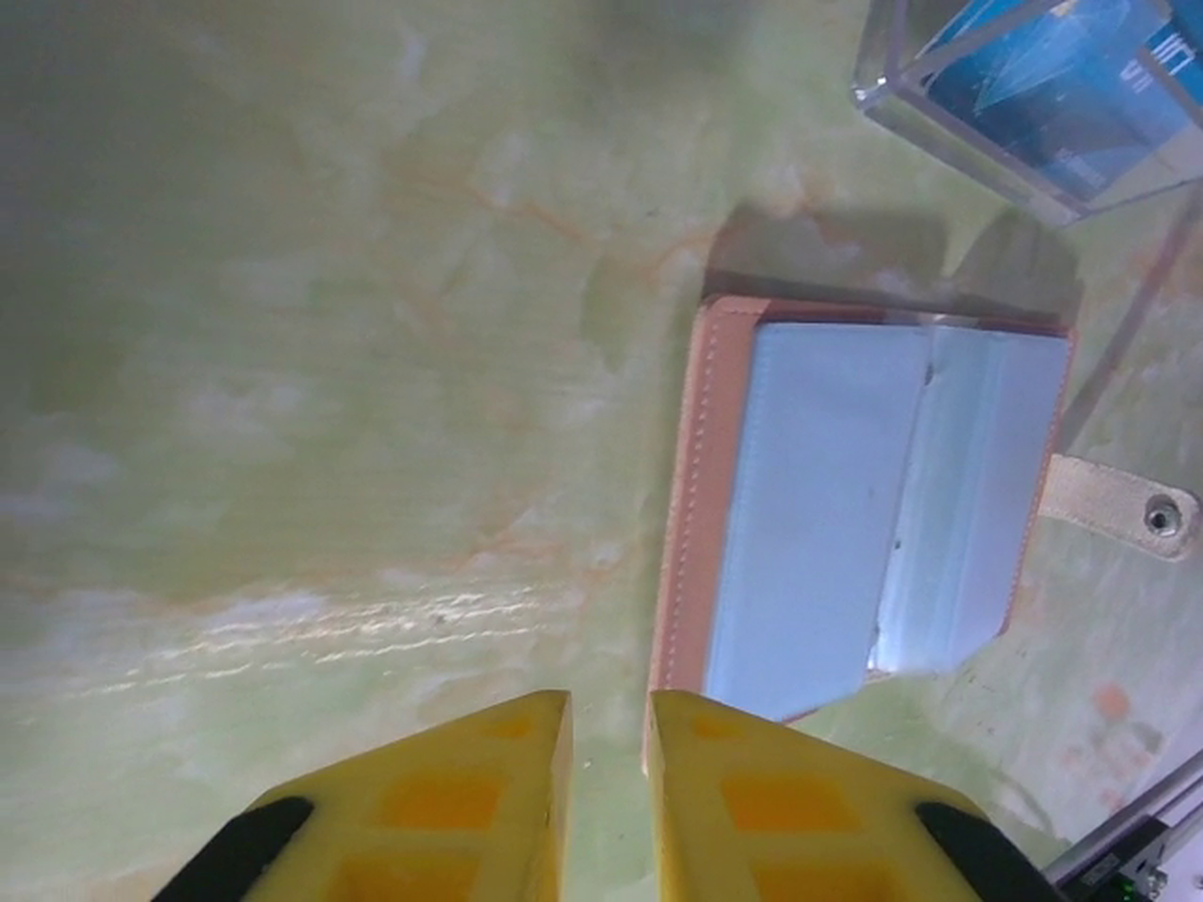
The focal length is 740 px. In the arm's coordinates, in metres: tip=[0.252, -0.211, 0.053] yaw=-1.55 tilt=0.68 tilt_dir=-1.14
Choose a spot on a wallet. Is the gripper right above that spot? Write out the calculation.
Wallet: at (858, 510)
Going straight down, the gripper lands at: (467, 571)
Offset right in the picture ≈ 0.093 m
Offset up in the picture ≈ -0.003 m
Picture right, in the arm's axes = (cos(yaw), sin(yaw)) = (cos(-1.55), sin(-1.55)) = (0.021, -1.000)
Picture up, in the arm's axes = (-sin(yaw), cos(yaw)) = (1.000, 0.021)
Move = offset right × picture right + offset up × picture up = 0.093 × (0.021, -1.000) + (-0.003) × (1.000, 0.021) = (-0.001, -0.093) m
Target = tip + move = (0.252, -0.211) + (-0.001, -0.093) = (0.251, -0.304) m
Length of the move = √((-0.001)² + (-0.093)²) = 0.093 m
Lined up (within 0.02 m)? 0.093 ≥ 0.02, so no
